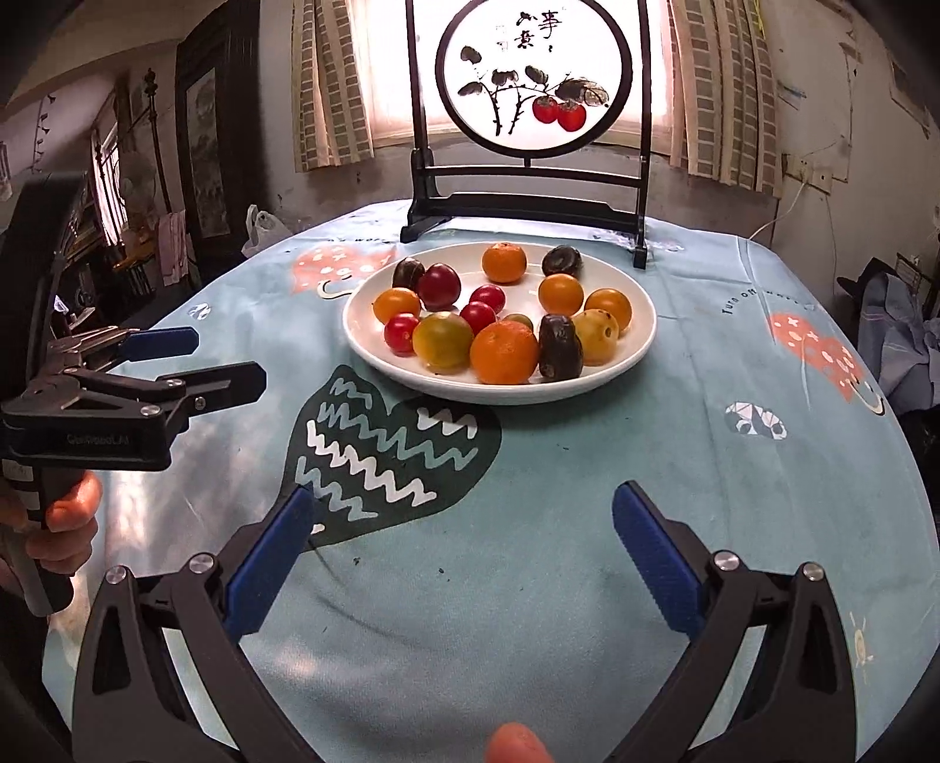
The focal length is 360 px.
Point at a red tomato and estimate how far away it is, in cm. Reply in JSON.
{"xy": [399, 329], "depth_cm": 25.7}
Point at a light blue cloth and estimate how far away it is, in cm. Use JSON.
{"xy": [406, 640], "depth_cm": 12.4}
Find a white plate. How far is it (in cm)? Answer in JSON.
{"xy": [644, 332], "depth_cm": 24.0}
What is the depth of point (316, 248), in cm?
48.6
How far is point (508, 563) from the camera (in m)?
0.150
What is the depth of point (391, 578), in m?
0.148
